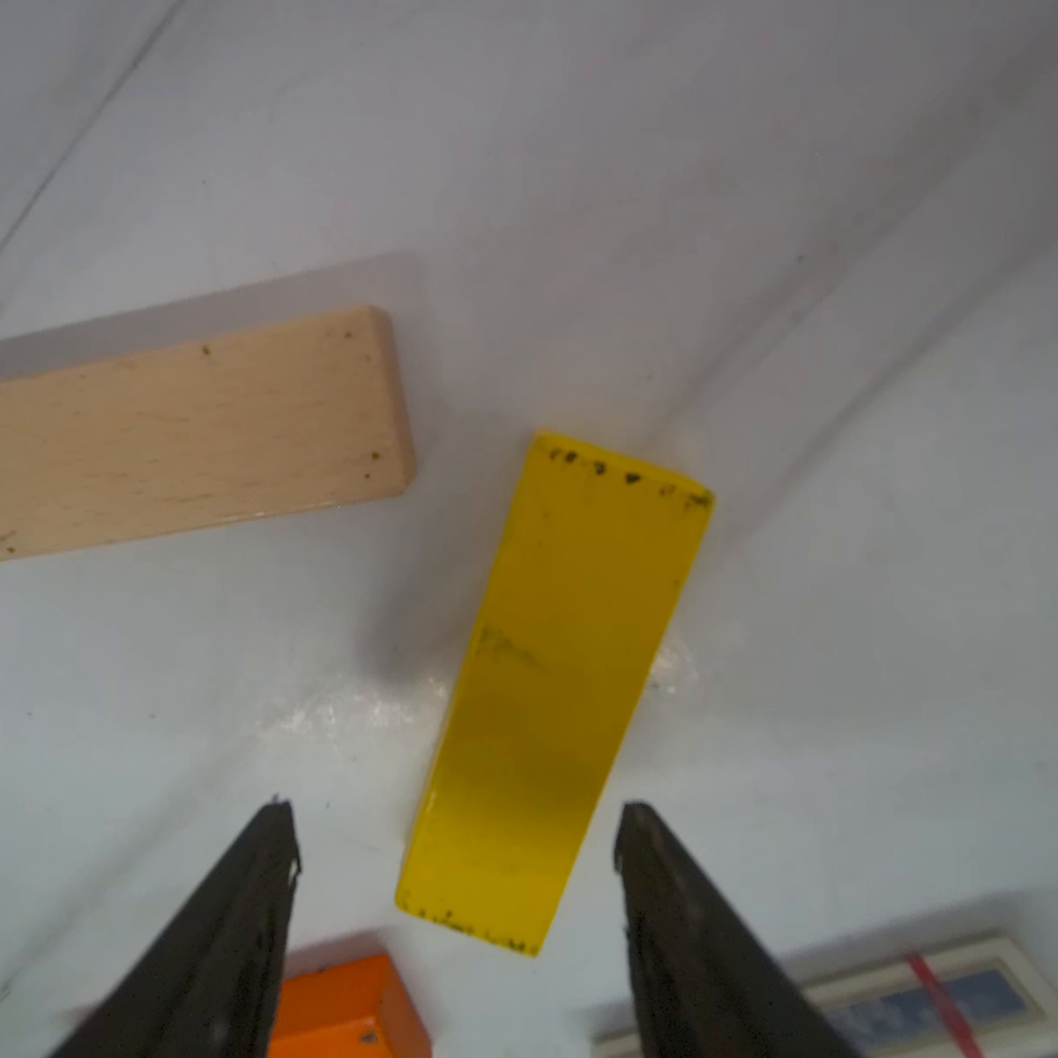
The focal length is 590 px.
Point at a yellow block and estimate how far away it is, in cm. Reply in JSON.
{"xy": [560, 677], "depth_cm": 10.0}
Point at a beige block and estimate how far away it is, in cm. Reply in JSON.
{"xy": [156, 439], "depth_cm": 10.1}
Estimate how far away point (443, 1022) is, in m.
0.14
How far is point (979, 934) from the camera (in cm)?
11.8
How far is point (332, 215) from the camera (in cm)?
10.2
